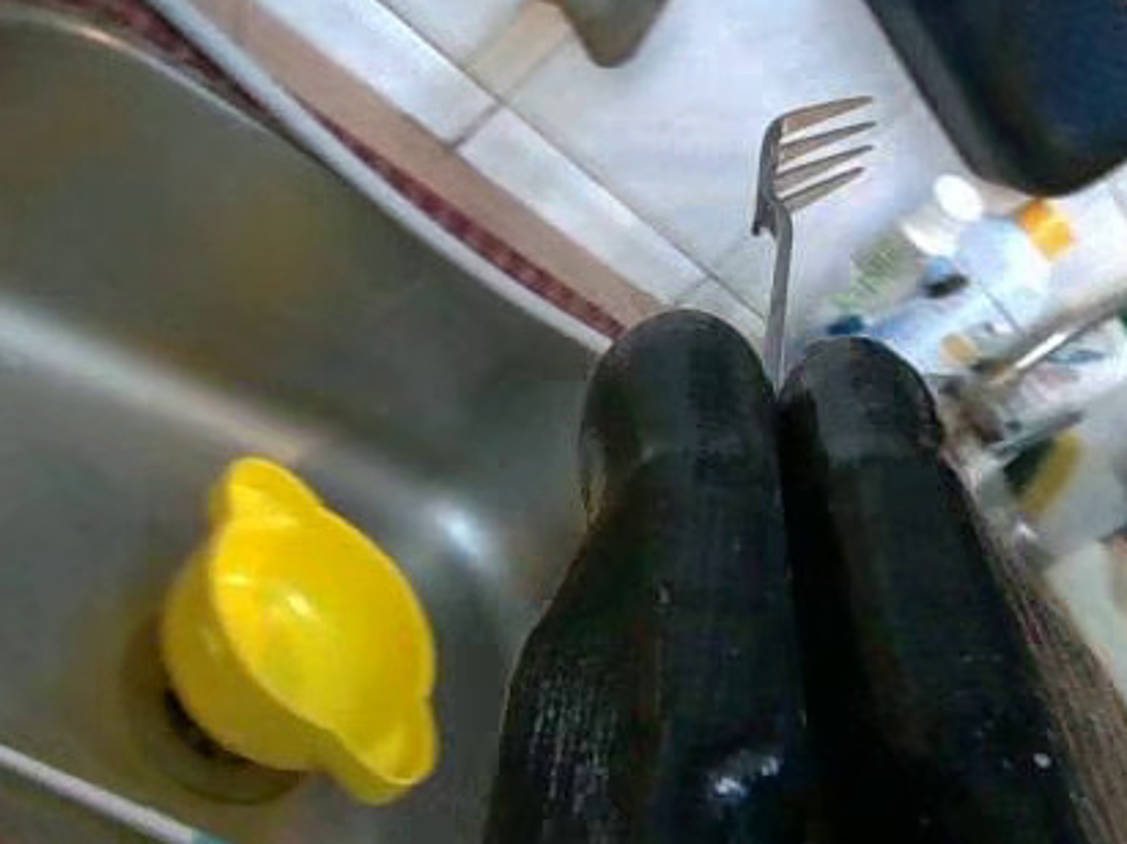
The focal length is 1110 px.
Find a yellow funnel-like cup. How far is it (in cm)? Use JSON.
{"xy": [305, 639], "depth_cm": 45.3}
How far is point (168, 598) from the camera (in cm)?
41.8
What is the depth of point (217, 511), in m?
0.43
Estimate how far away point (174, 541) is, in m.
0.47
